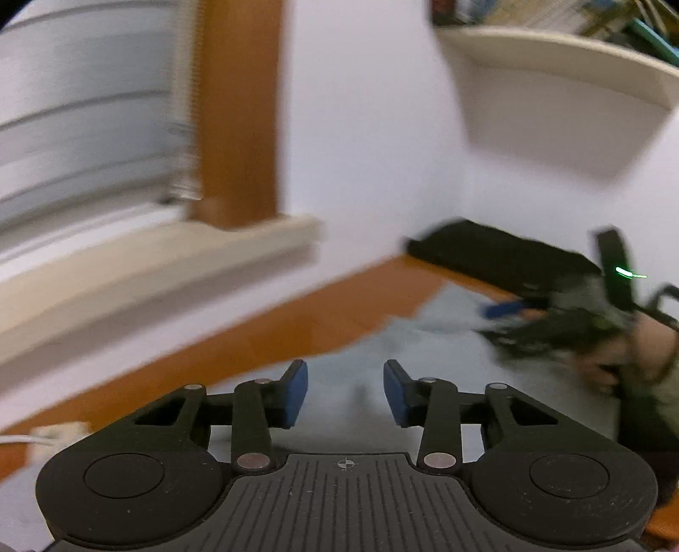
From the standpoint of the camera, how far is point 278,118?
296 mm

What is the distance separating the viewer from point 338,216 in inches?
17.70

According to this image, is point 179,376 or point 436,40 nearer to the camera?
point 179,376

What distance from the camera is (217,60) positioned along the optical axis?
228mm

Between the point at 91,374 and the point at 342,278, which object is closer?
the point at 91,374

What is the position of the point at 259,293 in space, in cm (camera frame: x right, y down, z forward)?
(-10.5, 0.6, 38.5)

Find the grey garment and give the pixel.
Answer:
[446, 374]

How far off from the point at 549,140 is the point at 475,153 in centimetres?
18.8

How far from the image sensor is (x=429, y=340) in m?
0.342

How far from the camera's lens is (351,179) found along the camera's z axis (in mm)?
444

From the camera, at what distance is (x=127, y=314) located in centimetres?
26.3

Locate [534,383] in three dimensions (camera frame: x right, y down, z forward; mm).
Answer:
(195, 97, 274)

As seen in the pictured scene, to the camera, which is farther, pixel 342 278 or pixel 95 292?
pixel 342 278

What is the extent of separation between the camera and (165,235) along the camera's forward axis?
0.316 meters

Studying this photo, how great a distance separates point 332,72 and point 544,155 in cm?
50.6

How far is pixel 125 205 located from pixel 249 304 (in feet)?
0.655

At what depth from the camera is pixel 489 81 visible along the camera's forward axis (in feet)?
1.855

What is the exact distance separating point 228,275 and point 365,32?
386 mm
